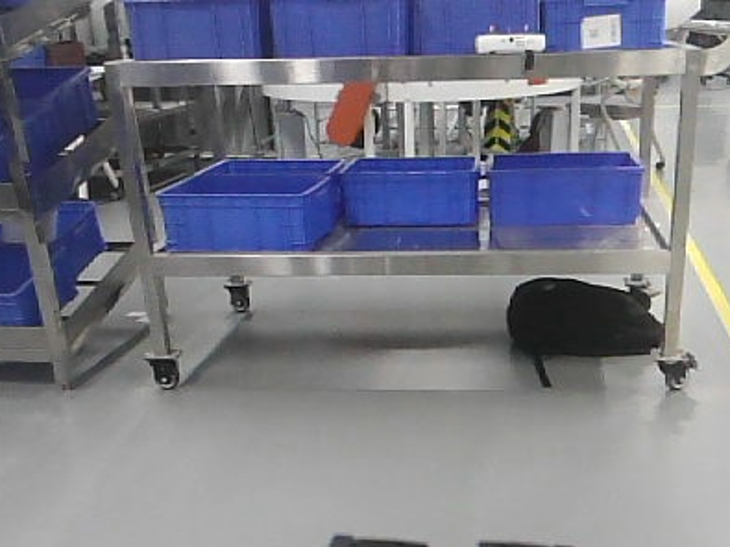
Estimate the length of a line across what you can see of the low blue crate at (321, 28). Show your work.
Physical size ≈ 31.9 cm
Opposite edges: (272, 28), (411, 28)
Apparent size = 411 − 272 = 139 px
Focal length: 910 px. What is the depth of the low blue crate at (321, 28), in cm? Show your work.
Distance = focal length × physical size / apparent size = 910 × 31.9 / 139 = 208.8 cm
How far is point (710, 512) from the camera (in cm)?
194.5
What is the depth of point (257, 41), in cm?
205.8
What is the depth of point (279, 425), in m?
2.385
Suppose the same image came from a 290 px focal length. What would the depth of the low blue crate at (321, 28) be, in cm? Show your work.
Distance = focal length × physical size / apparent size = 290 × 31.9 / 139 = 66.6 cm
